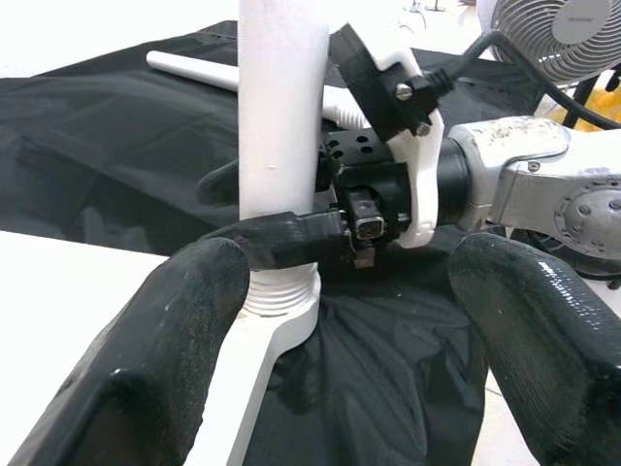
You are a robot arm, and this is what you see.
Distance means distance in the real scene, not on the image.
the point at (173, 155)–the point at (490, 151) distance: 11 inches
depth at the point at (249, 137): 7 inches
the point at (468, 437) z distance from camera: 8 inches
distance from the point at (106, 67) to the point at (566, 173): 20 inches
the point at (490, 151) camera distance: 8 inches
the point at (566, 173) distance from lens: 7 inches
